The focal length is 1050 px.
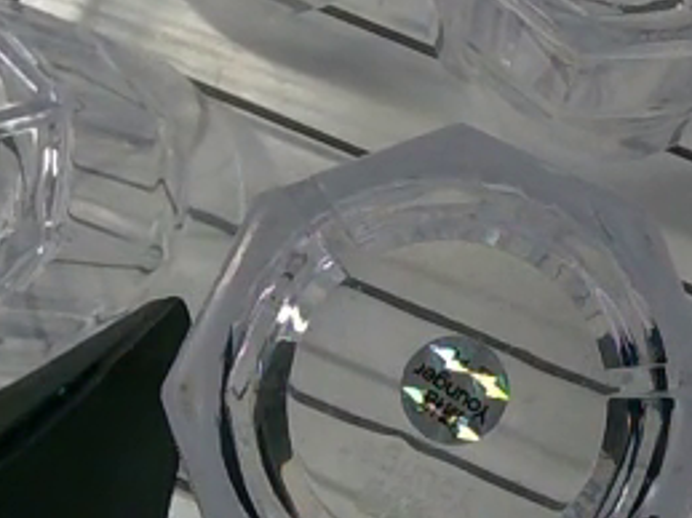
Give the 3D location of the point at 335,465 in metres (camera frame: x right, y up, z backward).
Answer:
(-0.001, -0.025, -0.130)

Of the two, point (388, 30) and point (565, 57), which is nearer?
point (565, 57)

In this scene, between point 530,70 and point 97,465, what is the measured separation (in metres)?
0.112

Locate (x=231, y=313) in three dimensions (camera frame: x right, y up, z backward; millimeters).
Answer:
(-13, -6, -129)

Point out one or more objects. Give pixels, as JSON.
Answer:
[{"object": "clear tumbler", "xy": [455, 393]}]

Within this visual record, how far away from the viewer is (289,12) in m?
0.282

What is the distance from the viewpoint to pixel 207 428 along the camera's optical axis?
12.6 cm

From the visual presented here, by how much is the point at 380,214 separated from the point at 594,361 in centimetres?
3.2

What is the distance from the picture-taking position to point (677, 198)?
0.267 metres

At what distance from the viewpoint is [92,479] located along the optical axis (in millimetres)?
117

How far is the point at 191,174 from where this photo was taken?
28.5cm

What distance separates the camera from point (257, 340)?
12.9 centimetres

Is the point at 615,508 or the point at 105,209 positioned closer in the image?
the point at 615,508

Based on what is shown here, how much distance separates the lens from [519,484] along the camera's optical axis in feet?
0.420

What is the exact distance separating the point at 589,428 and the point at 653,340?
0.013m

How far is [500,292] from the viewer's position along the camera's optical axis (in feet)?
0.428

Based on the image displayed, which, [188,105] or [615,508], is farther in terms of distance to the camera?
[188,105]

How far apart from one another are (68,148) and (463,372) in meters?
0.088
